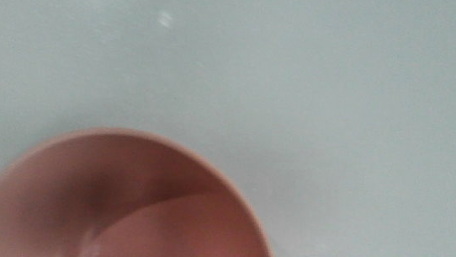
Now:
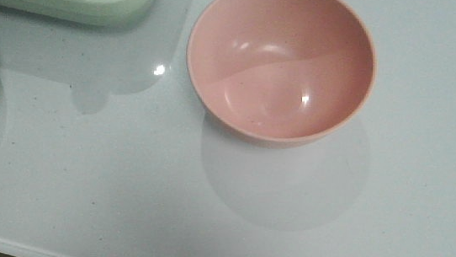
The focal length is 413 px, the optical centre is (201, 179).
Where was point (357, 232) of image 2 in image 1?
out of view
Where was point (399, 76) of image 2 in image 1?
[335, 169]
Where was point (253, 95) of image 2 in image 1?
out of view
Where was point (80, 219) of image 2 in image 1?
out of view
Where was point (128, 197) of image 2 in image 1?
out of view
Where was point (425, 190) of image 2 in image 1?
out of view
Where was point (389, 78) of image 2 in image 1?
[321, 178]
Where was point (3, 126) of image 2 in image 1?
out of view
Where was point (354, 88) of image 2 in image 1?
out of view
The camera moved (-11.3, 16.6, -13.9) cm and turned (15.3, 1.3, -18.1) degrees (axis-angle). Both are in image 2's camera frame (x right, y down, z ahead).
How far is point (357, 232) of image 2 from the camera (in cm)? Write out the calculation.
Same point in image 1: out of view, so can't triangulate
Depth by eye ~ 31.8 cm
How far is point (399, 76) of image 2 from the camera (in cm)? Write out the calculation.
Same point in image 1: (335, 169)
Lens distortion: small
Corrected for the turn = (335, 169) rotated by (-15.3, -1.3, 18.1) degrees = (309, 322)
Disparity in y = 322 - 76 = 246 px
Pixels from centre = 322 - 179 = 143 px
Depth = (focal length * move down - pixels from centre * move ahead) / disparity = (413 * 16.6 - 143 * (-13.9)) / 246 = (6855.8 - (-1987.7)) / 246 = 8843.5 / 246 = 35.9 cm
